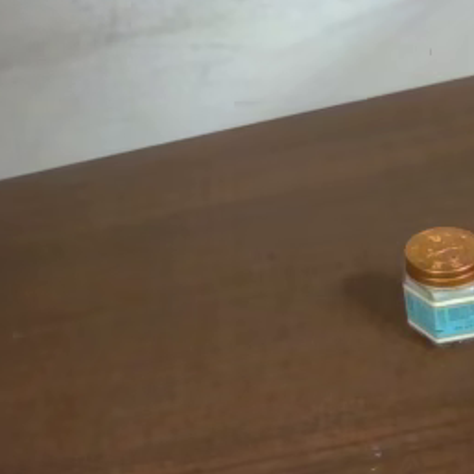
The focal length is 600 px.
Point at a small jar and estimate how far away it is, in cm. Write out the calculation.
Pixel: (447, 297)
Edge pixels: (446, 227), (446, 343)
Size in the image = 343 - 227 = 116 px
True size ~ 6.1 cm
Distance from the camera = focal length * true size / size in the image = 600 * 6.1 / 116 = 31.6 cm
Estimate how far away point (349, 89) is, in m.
0.62
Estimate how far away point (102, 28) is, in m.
0.58
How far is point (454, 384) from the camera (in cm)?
29.8
